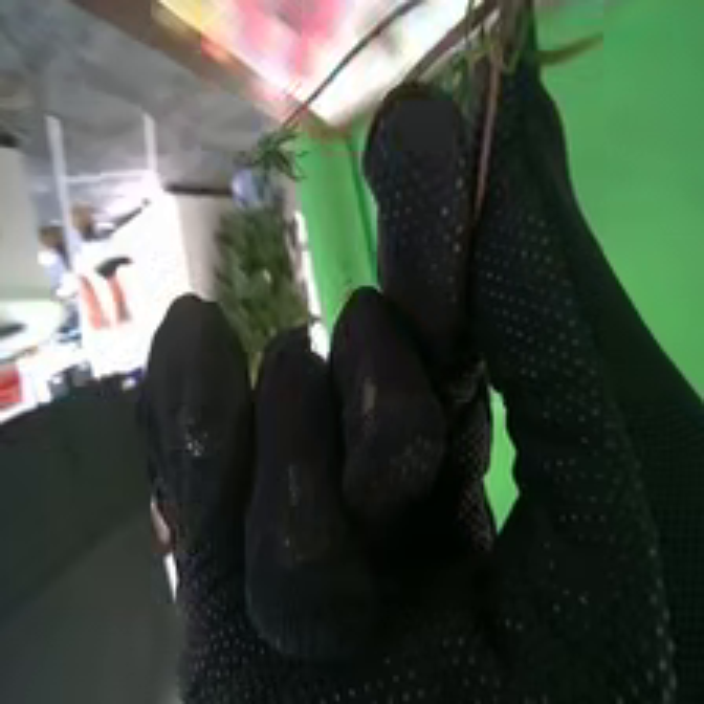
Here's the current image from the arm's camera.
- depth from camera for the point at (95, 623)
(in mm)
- 593 millimeters
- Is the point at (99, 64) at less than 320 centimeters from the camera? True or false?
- true
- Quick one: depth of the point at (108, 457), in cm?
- 65.4 centimeters
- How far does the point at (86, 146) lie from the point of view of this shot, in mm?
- 1922 millimeters
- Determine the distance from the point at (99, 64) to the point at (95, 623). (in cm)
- 152.1 centimeters
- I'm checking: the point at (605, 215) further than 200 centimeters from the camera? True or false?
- false
